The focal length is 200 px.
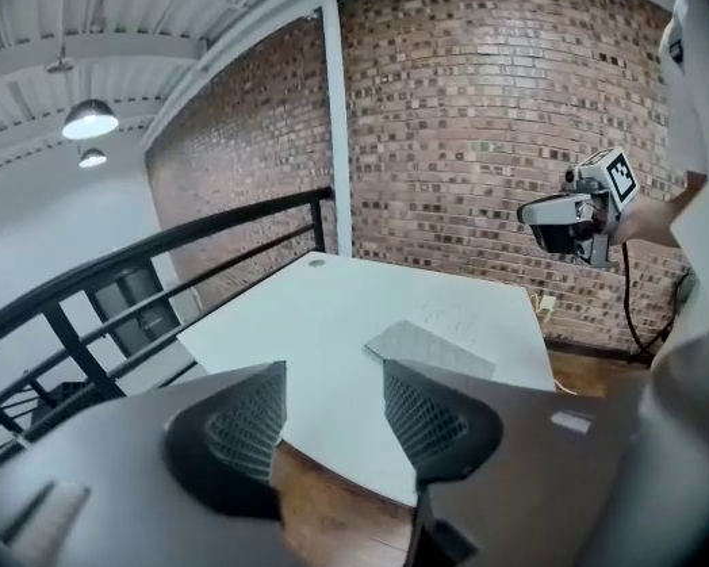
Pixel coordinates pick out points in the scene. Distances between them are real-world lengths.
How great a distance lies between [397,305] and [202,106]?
3038 millimetres

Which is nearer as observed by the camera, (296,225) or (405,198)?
(405,198)

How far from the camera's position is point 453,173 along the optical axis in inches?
39.64

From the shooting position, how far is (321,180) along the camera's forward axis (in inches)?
55.22

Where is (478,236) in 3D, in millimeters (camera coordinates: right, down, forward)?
(742, -270, 1111)

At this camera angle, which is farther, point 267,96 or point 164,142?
point 164,142

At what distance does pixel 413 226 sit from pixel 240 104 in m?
1.955

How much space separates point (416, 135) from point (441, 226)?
0.562 meters

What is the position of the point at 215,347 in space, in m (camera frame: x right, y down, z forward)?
(-0.310, 0.151, 0.399)

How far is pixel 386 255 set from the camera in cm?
145.7

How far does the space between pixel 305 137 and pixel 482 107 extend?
1188 millimetres

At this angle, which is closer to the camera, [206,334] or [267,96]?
[206,334]

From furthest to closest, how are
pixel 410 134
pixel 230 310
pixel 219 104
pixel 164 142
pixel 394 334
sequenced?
pixel 164 142 → pixel 219 104 → pixel 410 134 → pixel 230 310 → pixel 394 334

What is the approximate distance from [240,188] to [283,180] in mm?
691

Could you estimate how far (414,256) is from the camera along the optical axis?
136.4cm

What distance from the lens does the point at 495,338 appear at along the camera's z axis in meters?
0.400

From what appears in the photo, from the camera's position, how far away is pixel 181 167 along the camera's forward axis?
7.346 feet

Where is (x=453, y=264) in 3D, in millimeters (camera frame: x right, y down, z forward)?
(645, -115, 1263)

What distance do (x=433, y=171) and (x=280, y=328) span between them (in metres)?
1.146

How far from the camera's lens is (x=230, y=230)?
2.258 metres

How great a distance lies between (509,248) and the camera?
1055 millimetres

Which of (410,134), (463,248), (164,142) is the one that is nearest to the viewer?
(410,134)

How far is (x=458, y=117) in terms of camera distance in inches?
33.00
